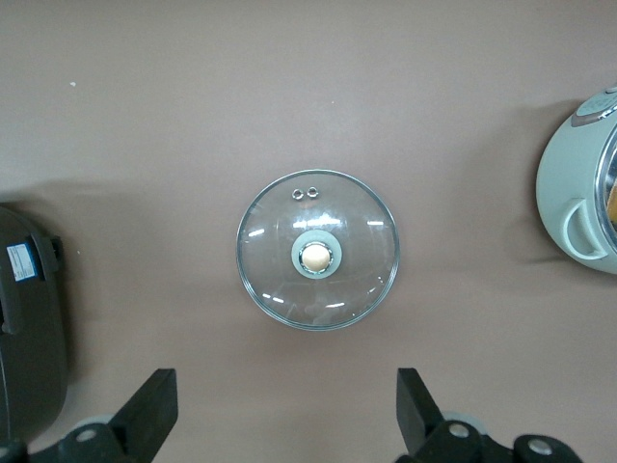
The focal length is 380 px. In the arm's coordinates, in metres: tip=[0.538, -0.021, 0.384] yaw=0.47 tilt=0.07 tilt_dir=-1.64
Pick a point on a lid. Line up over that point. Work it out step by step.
Lid: pixel (318, 236)
Going straight down, the gripper lands at: (312, 246)
Offset right in the image: about 0.008 m
Offset up in the image: about 0.009 m
Image right, in the arm's axes = (cos(yaw), sin(yaw)) = (cos(0.47), sin(0.47)) = (0.892, 0.453)
Image up, in the arm's axes = (-sin(yaw), cos(yaw)) = (-0.453, 0.892)
Move = offset right * image right + offset up * image up = 0.008 * (0.892, 0.453) + 0.009 * (-0.453, 0.892) = (0.003, 0.012) m
Target = tip + move = (0.538, -0.021) + (0.003, 0.012) = (0.541, -0.009) m
Length of the move = sqrt(0.003^2 + 0.012^2) = 0.012 m
Lined up to begin with (within 0.02 m)? 0.012 < 0.02, so yes
